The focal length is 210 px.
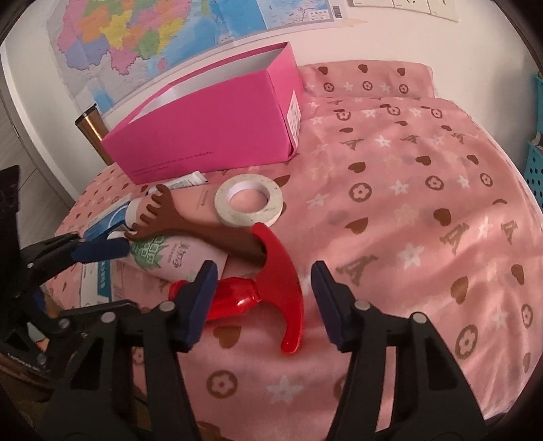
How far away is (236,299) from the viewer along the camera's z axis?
0.113 meters

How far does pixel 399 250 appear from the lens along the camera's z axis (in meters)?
0.118

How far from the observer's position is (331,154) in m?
0.206

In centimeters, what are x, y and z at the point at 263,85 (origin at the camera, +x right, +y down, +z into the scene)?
(0.0, -11.1, 15.9)

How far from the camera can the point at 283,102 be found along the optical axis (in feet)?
0.618

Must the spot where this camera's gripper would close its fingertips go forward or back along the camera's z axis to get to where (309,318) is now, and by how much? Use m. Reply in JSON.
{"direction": "back", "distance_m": 0.018}

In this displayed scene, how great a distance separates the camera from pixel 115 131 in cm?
27.5

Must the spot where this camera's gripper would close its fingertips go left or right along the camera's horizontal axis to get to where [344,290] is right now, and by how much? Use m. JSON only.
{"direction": "right", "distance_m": 0.036}

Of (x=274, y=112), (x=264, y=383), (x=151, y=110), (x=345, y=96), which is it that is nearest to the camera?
(x=264, y=383)

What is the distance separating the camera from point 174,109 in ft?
0.627

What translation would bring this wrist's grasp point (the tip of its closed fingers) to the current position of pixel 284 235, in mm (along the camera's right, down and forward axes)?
(15, -19, 32)

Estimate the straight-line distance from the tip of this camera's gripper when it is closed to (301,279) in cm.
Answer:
2.5

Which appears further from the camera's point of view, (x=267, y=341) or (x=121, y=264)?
(x=121, y=264)

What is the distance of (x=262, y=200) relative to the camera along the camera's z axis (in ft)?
0.620

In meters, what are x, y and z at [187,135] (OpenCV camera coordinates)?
(-0.087, -0.090, 0.218)

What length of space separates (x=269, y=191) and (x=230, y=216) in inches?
1.63

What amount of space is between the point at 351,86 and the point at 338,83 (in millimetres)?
25

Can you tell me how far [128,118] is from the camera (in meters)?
0.299

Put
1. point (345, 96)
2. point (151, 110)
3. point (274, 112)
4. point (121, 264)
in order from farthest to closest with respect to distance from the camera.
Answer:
point (151, 110) → point (345, 96) → point (121, 264) → point (274, 112)

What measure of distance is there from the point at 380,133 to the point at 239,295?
0.231 metres

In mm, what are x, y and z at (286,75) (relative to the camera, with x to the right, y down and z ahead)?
(27, -164, 209)

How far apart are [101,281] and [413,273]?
10.87 inches

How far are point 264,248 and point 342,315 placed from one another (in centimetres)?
7.8

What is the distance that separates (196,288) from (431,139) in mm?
277

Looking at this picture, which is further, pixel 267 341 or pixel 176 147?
pixel 176 147

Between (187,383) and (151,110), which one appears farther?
(151,110)

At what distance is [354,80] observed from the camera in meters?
0.313
